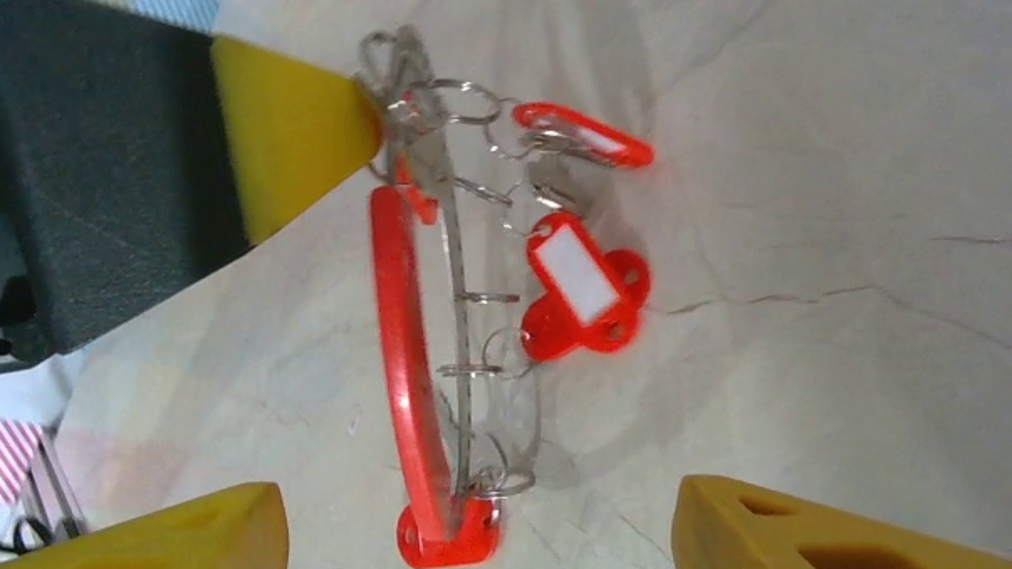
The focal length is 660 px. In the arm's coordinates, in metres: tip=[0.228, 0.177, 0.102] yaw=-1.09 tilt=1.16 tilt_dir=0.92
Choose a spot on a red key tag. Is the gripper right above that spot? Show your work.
Red key tag: pixel (596, 291)
Where the gripper would land: (761, 561)
Gap right in the image ≈ -0.028 m
Gap up in the image ≈ 0.076 m
Image right, in the arm's axes = (cos(yaw), sin(yaw)) = (cos(-1.09), sin(-1.09)) = (0.462, -0.887)
Image up, in the arm's axes = (-sin(yaw), cos(yaw)) = (0.887, 0.462)
Move = gap right × image right + gap up × image up = -0.028 × (0.462, -0.887) + 0.076 × (0.887, 0.462) = (0.054, 0.060) m
Target = tip + move = (0.228, 0.177) + (0.054, 0.060) = (0.282, 0.237) m
Distance to move = √(0.054² + 0.060²) = 0.081 m
Lined up (within 0.02 m)? 0.081 ≥ 0.02, so no
